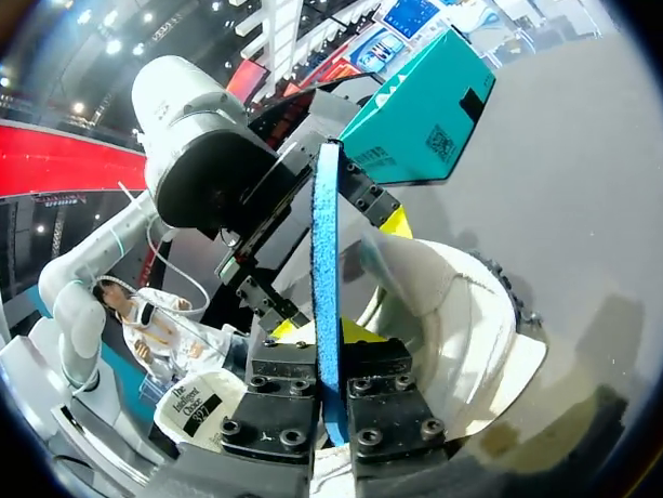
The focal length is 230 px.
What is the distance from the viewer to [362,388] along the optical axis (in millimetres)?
65

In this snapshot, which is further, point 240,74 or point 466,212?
point 240,74

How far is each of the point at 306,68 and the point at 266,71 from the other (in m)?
1.20

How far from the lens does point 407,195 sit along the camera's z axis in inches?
14.80

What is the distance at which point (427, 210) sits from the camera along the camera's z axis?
29.8cm

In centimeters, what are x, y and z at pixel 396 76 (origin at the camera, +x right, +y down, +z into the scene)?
(17.3, -45.3, 46.3)

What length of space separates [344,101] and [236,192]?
650mm

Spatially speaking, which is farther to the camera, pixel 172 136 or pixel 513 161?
pixel 513 161

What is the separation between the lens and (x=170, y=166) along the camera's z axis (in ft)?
0.27

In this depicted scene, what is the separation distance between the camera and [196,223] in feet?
0.42

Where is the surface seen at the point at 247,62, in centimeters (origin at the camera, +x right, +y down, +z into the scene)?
(-232.2, -503.3, 438.9)

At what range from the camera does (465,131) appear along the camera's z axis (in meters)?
0.28

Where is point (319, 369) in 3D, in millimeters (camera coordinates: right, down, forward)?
(-4, 43, 73)

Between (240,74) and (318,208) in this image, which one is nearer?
(318,208)

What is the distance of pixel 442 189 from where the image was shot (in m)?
0.29

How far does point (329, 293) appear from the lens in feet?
0.24

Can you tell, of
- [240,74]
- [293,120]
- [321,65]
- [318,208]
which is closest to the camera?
[318,208]

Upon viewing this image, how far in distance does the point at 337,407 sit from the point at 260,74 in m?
6.79

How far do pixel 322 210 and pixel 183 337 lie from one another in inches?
56.92

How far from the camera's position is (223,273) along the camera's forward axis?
0.550 feet

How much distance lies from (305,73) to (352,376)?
282.28 inches

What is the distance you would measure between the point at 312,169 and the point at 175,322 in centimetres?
141.4

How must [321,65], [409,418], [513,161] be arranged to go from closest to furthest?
[409,418], [513,161], [321,65]
